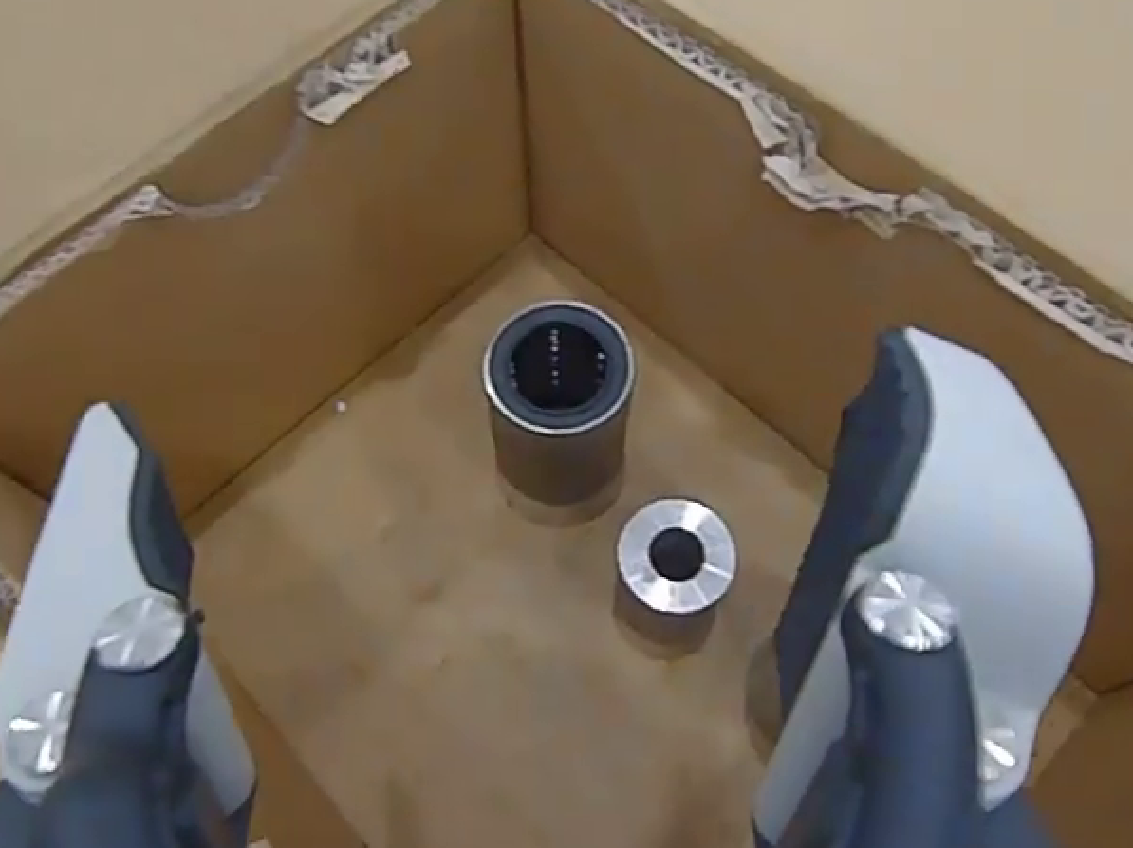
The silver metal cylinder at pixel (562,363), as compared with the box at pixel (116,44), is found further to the right in the image.
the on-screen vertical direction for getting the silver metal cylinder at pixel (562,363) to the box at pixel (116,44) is up
